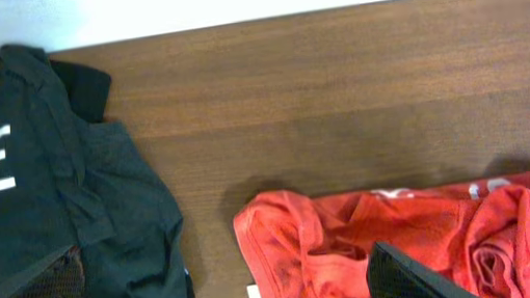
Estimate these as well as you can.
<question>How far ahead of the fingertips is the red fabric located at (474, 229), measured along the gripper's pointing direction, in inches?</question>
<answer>Looks like 8.1 in.</answer>
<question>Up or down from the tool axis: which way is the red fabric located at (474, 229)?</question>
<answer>It's down in the gripper's frame.</answer>
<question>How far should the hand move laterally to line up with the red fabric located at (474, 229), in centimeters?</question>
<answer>Roughly 26.1 cm to the right.</answer>
